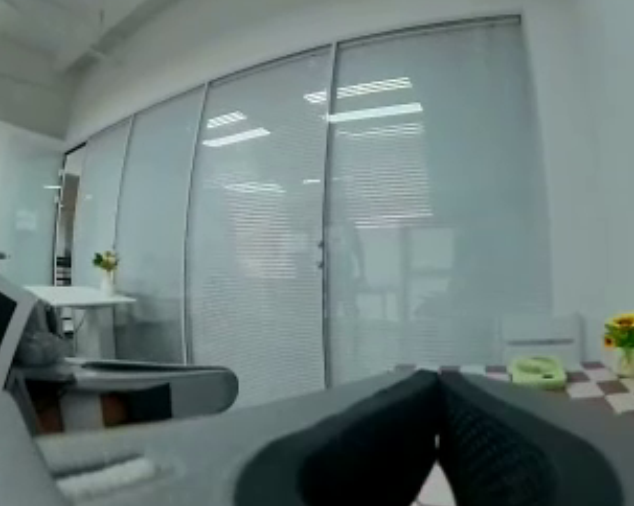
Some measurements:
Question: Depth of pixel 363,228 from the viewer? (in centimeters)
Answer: 151.1 centimeters

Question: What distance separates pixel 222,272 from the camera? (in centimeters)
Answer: 200.1 centimeters

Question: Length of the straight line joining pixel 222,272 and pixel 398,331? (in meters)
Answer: 1.120 meters

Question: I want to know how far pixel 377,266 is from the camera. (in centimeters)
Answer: 146.6 centimeters

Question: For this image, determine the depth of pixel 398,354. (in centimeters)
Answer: 140.2 centimeters

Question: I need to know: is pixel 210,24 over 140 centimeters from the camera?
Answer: yes

